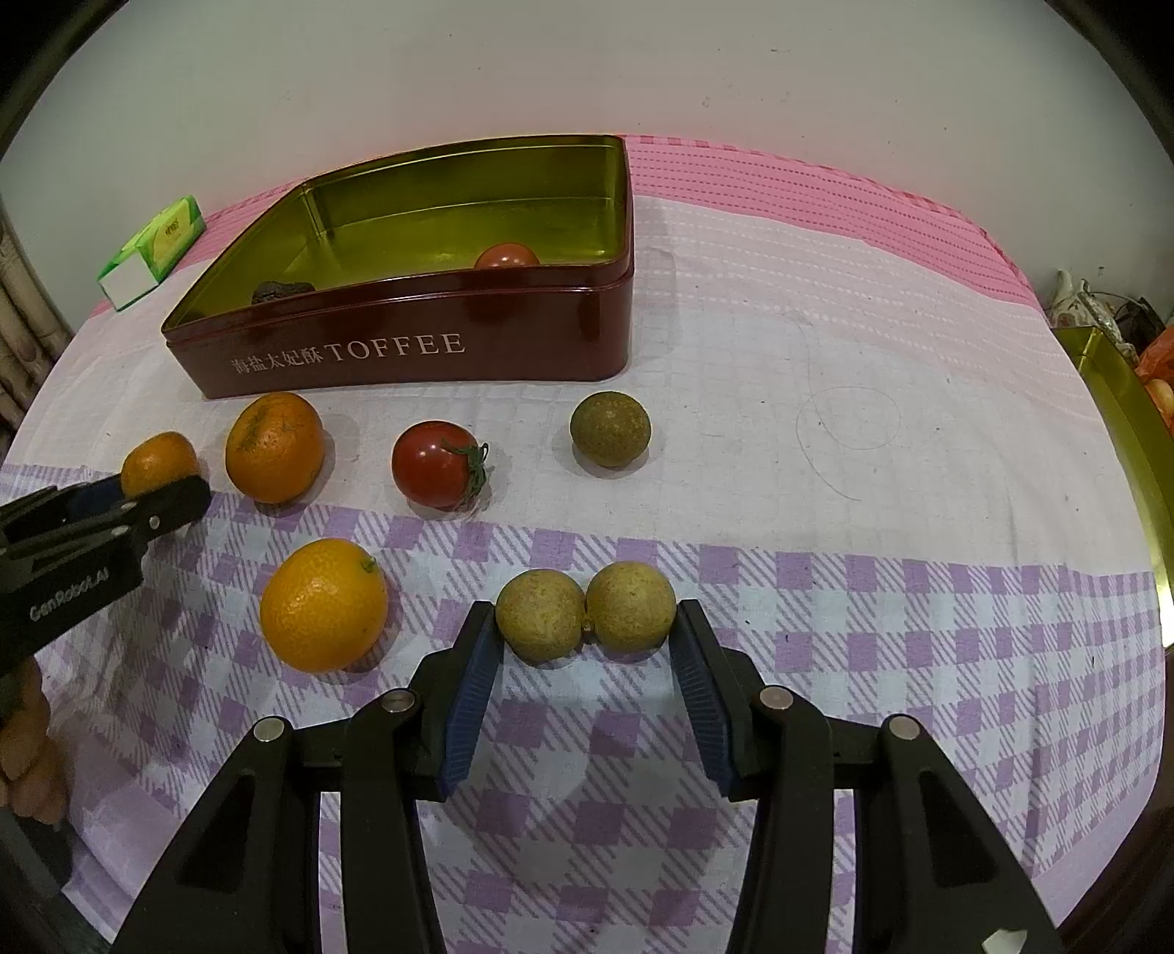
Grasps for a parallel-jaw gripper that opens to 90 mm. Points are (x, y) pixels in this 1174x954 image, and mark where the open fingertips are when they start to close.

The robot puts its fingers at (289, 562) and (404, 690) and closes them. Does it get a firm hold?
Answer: Yes

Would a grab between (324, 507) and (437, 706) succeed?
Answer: Yes

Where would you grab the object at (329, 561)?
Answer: [[252, 670], [443, 543]]

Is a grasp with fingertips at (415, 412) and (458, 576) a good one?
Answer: Yes

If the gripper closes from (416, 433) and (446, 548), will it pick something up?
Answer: Yes

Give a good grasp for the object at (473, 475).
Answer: [[442, 409], [467, 561]]

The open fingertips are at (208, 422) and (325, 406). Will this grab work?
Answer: No

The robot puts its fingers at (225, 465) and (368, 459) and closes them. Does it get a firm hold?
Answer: Yes

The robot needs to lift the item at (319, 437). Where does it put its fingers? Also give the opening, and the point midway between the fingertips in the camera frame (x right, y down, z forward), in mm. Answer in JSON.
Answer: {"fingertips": [[222, 473], [373, 442]], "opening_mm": 77, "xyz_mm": [-113, -15, 147]}

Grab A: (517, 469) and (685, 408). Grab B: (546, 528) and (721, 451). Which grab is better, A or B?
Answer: A

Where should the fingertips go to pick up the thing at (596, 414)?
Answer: [[540, 440], [682, 448]]

